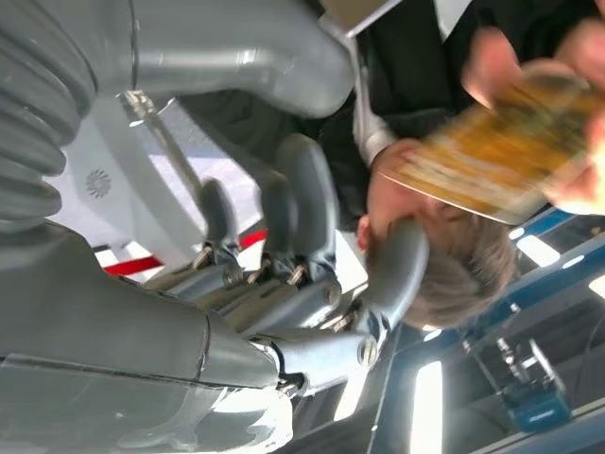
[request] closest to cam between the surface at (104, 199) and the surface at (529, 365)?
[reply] That would be the surface at (104, 199).
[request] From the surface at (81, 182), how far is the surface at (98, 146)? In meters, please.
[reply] I get 0.13m.
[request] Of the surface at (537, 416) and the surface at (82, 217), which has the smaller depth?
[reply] The surface at (82, 217) sits closer.
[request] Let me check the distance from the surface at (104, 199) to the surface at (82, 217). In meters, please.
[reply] About 0.13m.
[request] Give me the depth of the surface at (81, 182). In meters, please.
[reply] Looks like 1.36m.
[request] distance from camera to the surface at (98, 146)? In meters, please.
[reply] Roughly 1.35m.
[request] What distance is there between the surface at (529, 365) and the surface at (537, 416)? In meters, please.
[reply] That's roughly 0.24m.
